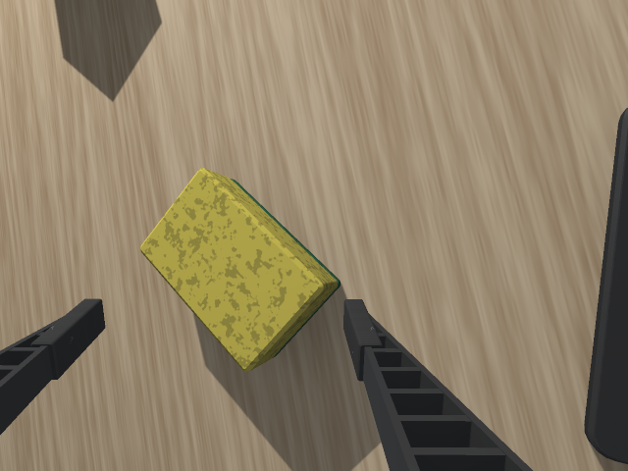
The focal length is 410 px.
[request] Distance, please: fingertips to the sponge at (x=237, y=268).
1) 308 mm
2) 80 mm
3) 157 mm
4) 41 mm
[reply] 4
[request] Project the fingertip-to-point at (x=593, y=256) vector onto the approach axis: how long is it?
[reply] 24 mm
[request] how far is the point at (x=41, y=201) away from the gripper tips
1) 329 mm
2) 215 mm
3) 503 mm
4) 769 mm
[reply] 2
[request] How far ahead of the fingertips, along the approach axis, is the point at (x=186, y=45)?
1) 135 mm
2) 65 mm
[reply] 1
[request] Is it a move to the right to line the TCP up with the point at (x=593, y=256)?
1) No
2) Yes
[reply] 2
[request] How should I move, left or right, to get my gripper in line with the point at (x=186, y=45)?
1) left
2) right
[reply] 1
